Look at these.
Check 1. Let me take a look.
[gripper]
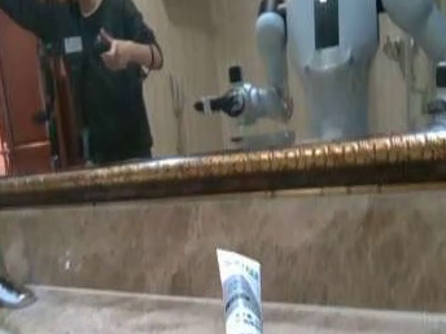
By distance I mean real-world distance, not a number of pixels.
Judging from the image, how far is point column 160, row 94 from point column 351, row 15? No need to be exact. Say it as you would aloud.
Five feet
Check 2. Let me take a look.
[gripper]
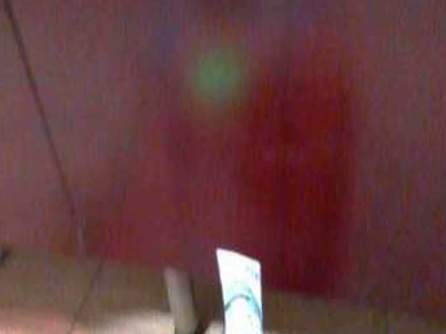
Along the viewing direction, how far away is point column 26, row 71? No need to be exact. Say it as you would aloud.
Two feet
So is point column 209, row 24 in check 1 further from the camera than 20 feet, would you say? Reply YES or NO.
NO
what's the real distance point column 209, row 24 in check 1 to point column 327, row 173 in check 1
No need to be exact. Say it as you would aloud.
Nine feet
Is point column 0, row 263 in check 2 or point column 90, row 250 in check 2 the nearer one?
Point column 90, row 250 in check 2
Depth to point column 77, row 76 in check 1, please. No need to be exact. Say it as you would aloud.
Six feet
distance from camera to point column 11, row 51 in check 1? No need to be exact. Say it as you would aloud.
Nine feet
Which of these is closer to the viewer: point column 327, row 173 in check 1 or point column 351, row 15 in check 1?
Point column 327, row 173 in check 1
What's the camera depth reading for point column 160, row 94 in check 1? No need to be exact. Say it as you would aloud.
Nine feet
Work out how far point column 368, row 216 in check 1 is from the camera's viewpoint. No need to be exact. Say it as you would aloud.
Two feet
